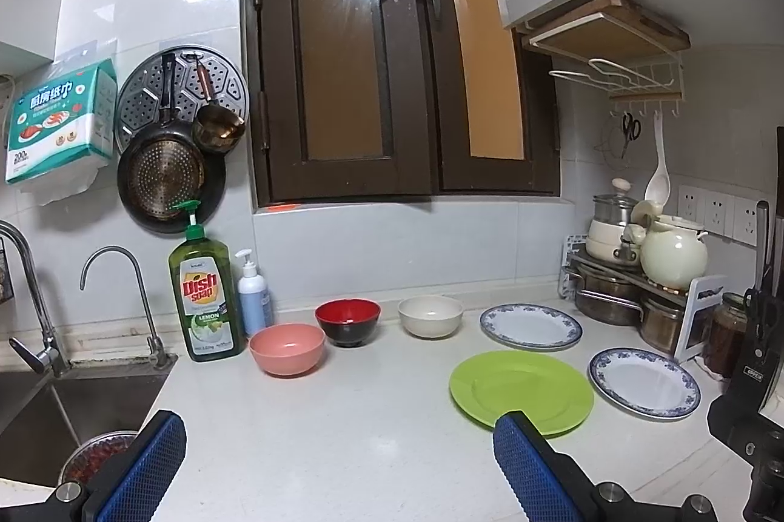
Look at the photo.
Seen from the camera, the flatter blue-rimmed plate at (527, 326) lies at a depth of 698mm.
Comparing the green plate at (490, 386) and the pink bowl at (281, 343), the more distant object is the pink bowl.
The actual distance between the red bowl at (338, 323) and the green plate at (490, 386) is close to 269mm.
